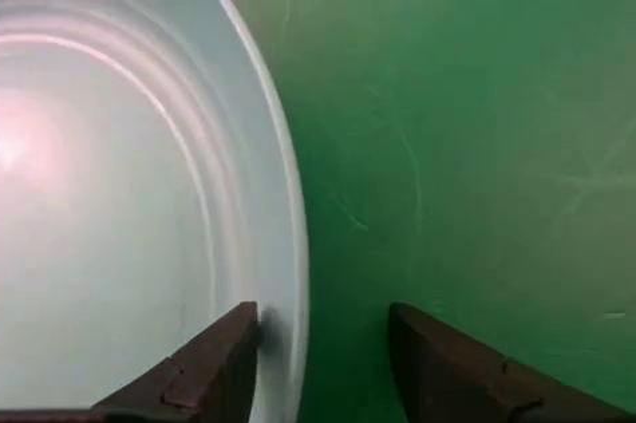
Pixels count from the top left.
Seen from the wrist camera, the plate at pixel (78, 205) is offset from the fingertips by eight centimetres to the left.
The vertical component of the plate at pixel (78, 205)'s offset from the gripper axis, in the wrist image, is two centimetres up.
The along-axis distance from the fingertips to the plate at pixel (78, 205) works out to four centimetres.
